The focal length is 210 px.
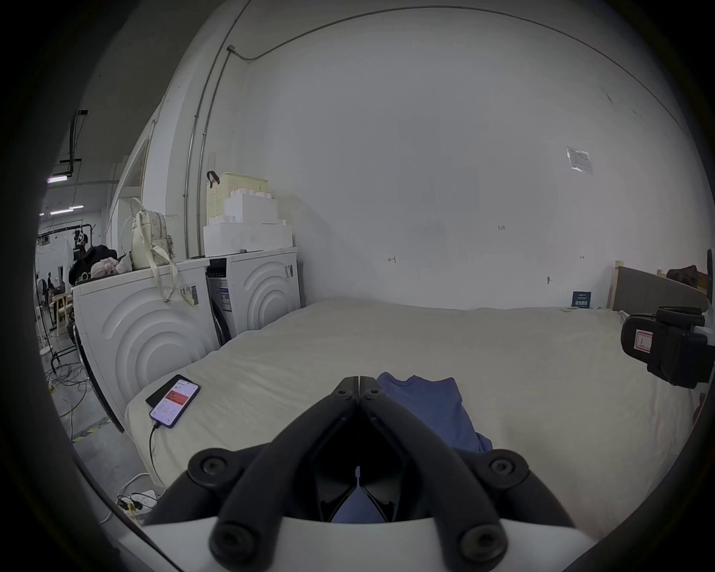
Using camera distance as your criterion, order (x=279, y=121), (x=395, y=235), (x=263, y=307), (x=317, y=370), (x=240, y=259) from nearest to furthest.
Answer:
(x=317, y=370), (x=240, y=259), (x=263, y=307), (x=395, y=235), (x=279, y=121)

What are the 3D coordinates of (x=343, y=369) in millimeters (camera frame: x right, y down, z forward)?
(-40, 233, 563)

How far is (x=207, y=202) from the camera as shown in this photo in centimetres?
105.5

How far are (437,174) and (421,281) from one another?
0.63 m

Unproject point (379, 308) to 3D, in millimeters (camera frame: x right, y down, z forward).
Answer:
(116, 116, 1122)

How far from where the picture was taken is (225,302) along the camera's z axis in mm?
828

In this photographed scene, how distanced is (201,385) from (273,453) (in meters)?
0.59

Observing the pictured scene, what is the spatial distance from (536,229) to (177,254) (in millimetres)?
2383

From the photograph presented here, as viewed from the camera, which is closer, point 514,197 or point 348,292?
point 514,197

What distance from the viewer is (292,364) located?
579 mm

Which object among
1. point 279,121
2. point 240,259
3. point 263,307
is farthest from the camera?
point 279,121

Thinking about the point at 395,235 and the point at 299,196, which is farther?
the point at 299,196

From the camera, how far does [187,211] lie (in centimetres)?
122.6

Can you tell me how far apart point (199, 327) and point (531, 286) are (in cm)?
165.7

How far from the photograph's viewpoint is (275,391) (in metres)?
0.46

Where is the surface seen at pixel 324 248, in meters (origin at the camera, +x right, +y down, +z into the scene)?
(-0.224, -0.248, 1.368)

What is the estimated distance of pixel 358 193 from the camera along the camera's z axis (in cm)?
121.7

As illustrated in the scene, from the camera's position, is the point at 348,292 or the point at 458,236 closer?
the point at 458,236

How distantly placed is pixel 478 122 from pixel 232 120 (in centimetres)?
209.7

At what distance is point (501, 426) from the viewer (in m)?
0.30

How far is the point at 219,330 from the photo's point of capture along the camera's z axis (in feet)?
2.66

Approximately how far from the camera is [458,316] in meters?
0.95

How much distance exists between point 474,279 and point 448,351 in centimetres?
62.7
